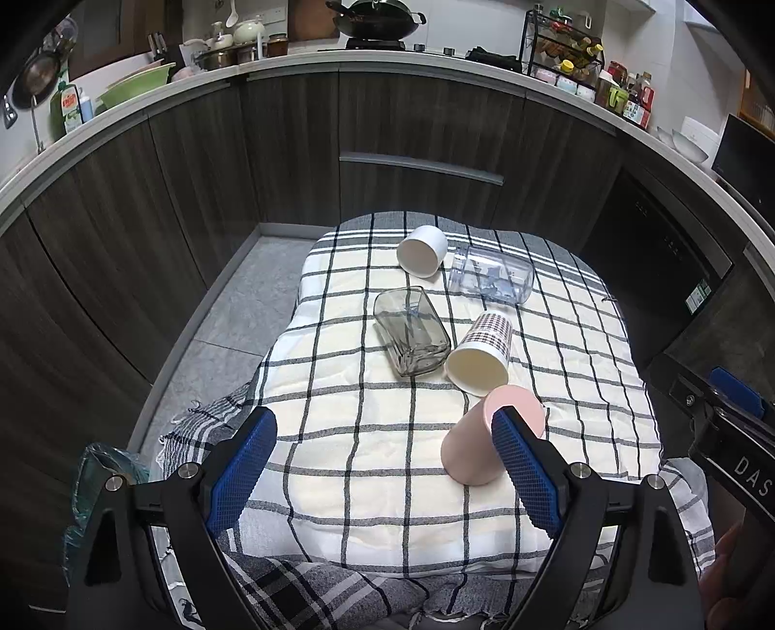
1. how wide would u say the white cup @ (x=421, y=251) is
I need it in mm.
84
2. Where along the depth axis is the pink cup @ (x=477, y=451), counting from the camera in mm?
224
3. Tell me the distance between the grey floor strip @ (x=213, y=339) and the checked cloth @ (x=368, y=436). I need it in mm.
872
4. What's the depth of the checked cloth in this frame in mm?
300
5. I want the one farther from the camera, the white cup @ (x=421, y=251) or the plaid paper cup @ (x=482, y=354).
white cup
